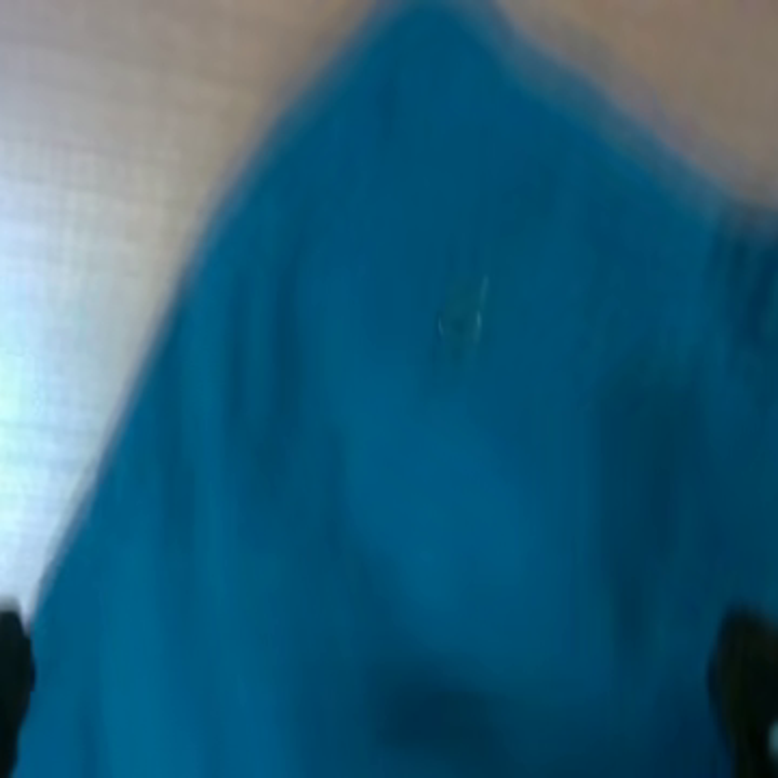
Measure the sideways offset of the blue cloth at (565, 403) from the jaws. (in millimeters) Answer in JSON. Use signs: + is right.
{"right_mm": 68}
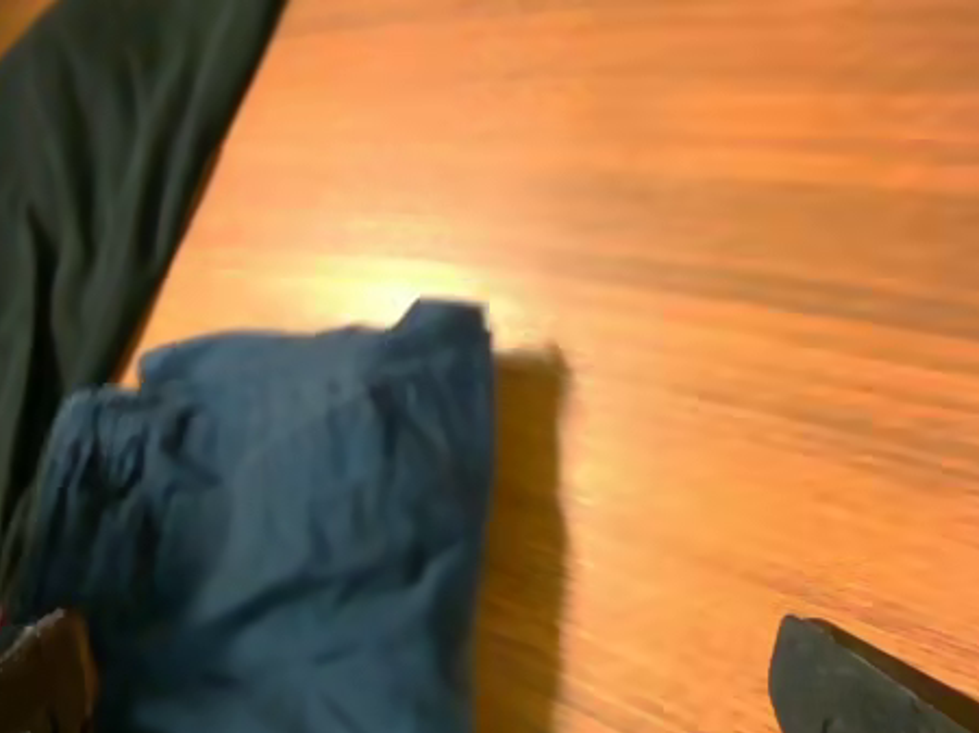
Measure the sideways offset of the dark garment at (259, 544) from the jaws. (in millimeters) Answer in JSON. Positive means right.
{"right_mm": -72}
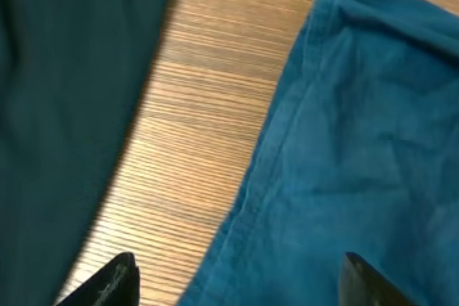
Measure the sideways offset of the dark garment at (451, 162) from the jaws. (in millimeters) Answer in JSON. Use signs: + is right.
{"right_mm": 132}
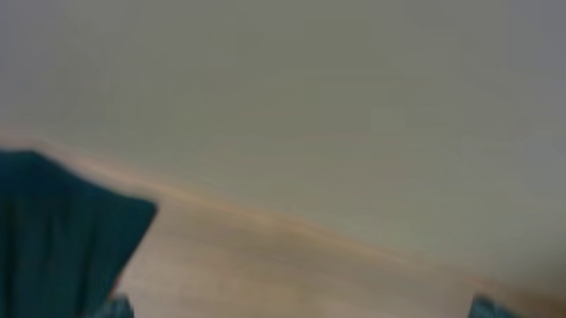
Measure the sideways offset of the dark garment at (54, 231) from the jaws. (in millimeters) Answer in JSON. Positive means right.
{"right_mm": -309}
